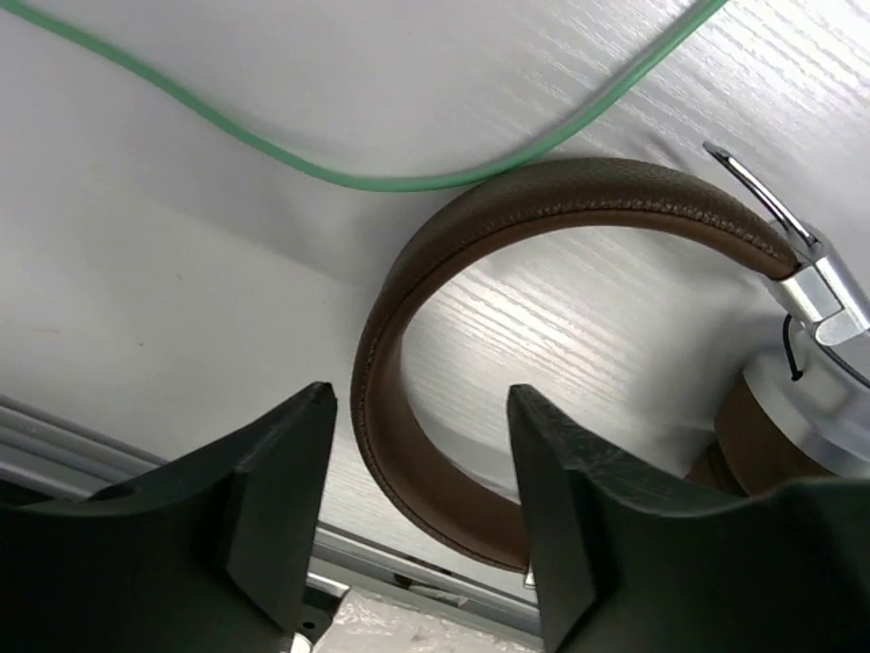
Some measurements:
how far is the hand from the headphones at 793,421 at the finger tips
Measured from the fingertips, the headphones at 793,421 is 10.7 cm away.
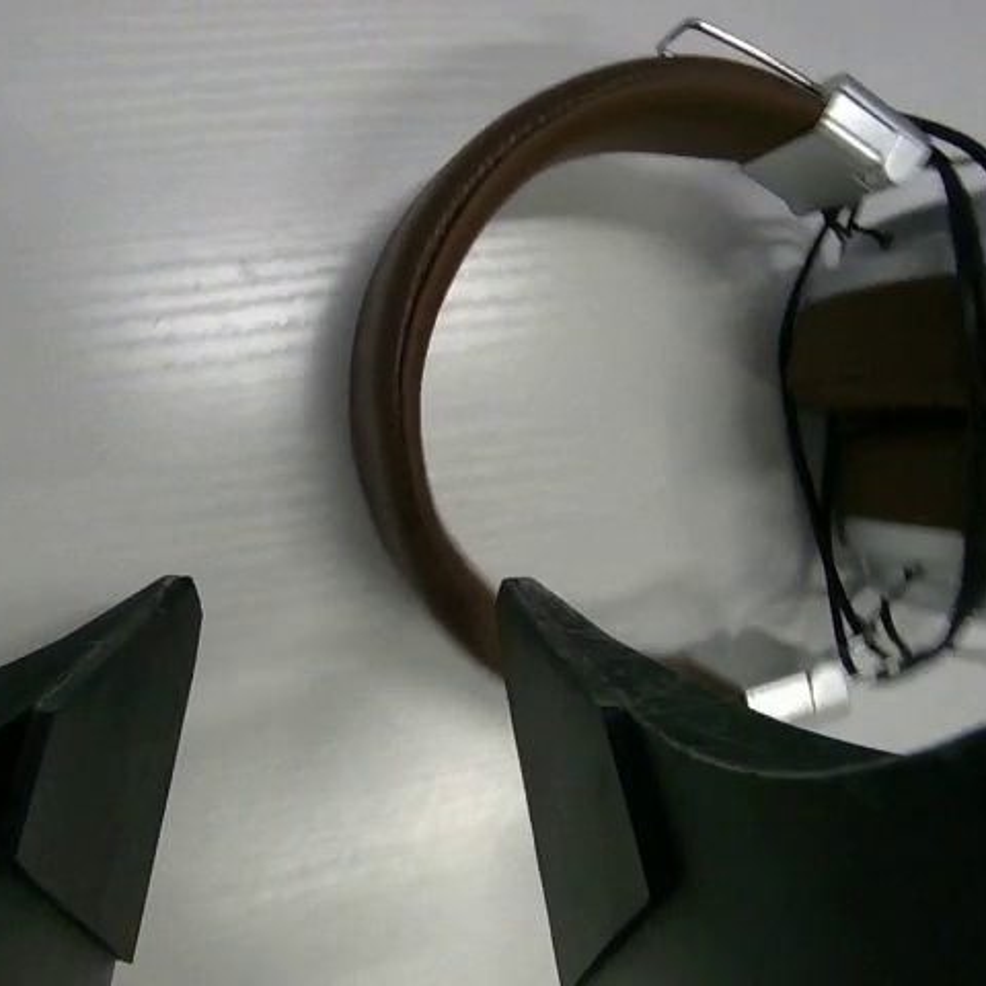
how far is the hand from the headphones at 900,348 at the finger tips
Measured from the fingertips, the headphones at 900,348 is 13.6 cm away.
